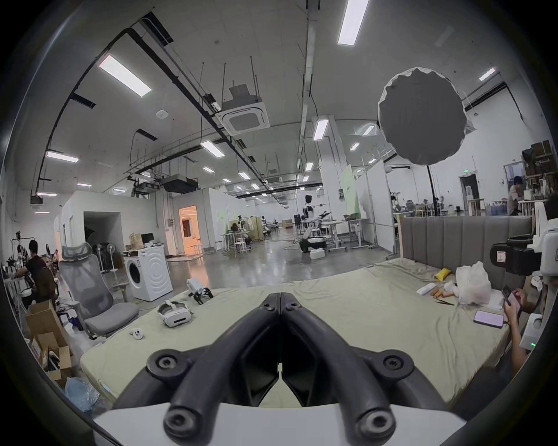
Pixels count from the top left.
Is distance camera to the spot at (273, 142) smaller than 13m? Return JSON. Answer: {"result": true}
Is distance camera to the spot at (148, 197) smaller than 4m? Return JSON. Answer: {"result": false}
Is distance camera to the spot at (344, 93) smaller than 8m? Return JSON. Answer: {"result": true}
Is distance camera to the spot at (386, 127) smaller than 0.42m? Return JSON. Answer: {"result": false}
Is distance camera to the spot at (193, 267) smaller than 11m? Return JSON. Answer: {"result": true}
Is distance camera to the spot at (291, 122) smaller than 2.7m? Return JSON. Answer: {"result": false}
